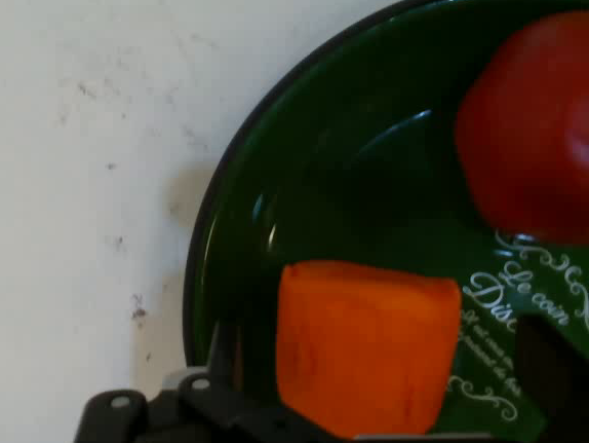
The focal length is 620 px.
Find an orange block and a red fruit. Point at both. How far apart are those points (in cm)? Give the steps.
Orange block: pixel (363, 340), depth: about 18.4 cm
Red fruit: pixel (527, 134), depth: about 18.6 cm
Gap in the image plane: about 7.8 cm
Depth gap = 18.6 - 18.4 = 0.2 cm
Straight-line distance = sqrt(gap in the image plane^2 + depth gap^2) = sqrt(7.8^2 + 0.2^2) = 7.8 cm
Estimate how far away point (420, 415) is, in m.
0.189
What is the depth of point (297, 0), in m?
0.258
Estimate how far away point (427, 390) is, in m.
0.187
